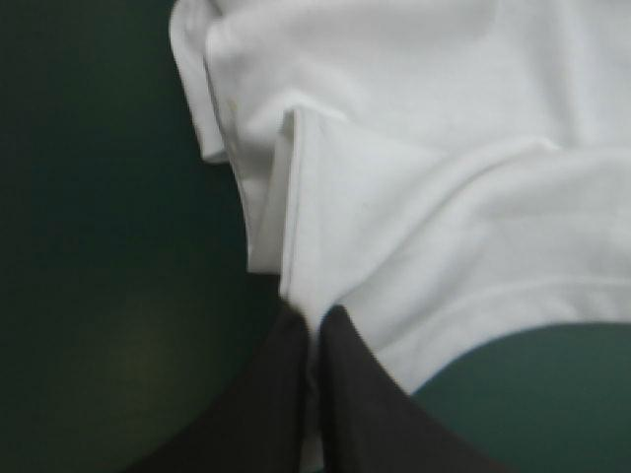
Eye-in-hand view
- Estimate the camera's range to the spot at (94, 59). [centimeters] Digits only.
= 24.0
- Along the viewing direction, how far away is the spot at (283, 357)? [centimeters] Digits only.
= 9.0
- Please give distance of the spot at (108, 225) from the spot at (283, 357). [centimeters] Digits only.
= 17.2
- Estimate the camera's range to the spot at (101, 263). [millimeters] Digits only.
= 234
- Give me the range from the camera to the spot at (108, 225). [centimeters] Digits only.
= 23.5
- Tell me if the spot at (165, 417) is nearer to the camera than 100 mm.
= no
